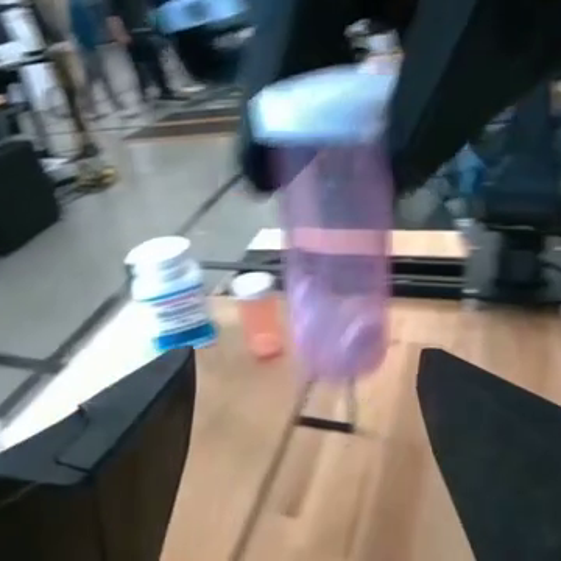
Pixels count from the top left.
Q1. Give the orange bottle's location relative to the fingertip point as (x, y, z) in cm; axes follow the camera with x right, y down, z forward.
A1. (-2.3, -1.7, 24.2)

